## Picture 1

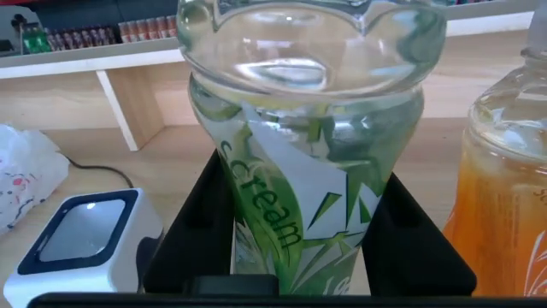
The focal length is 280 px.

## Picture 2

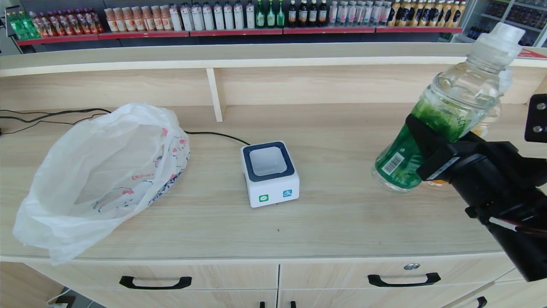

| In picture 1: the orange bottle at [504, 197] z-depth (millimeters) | 153 |
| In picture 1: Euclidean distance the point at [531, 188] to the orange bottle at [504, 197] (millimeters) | 13 |
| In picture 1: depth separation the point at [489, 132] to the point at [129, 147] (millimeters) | 413 |
